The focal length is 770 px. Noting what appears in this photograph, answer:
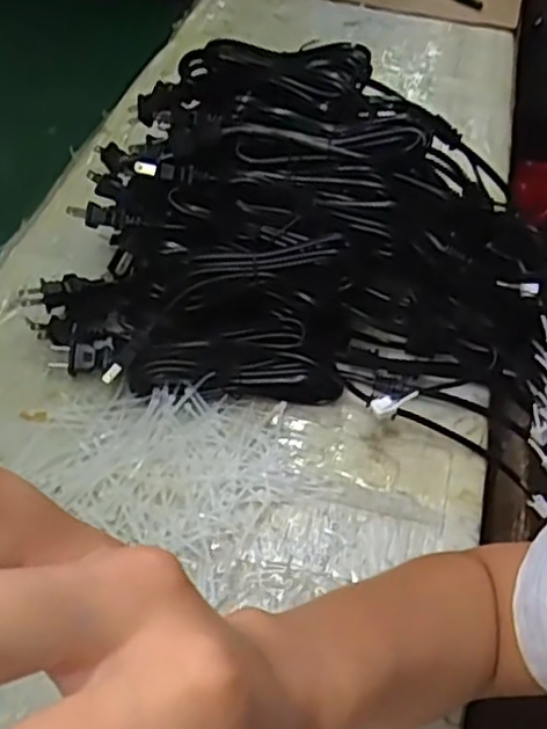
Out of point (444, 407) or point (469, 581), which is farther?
point (444, 407)

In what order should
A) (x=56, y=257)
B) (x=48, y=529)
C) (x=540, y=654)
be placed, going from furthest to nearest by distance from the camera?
(x=56, y=257)
(x=540, y=654)
(x=48, y=529)

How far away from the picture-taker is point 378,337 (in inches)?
23.55

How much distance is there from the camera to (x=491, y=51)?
991 millimetres

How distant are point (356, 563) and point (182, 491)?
0.121 metres

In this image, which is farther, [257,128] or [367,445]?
[257,128]

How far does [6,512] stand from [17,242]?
56.7 centimetres

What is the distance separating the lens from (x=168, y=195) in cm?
57.9

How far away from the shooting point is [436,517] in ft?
1.638

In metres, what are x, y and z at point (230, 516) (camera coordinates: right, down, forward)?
(-0.028, 0.098, 0.487)

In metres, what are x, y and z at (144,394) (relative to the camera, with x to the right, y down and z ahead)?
(-0.092, 0.022, 0.547)

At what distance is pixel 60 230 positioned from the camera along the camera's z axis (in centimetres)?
68.0

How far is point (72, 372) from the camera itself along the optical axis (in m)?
0.560

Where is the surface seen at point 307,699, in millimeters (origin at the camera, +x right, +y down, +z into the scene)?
(9, 92, 204)

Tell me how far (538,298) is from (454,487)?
0.622 feet

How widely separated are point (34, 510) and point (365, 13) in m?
1.021

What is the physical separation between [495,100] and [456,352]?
0.419m

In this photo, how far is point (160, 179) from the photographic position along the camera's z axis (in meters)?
0.584

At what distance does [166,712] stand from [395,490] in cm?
39.7

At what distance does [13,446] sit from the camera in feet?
1.710

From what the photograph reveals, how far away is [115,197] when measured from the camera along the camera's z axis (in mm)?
598

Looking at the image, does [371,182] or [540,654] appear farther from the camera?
[371,182]

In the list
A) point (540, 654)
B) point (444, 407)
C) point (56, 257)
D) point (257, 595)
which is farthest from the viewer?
point (56, 257)
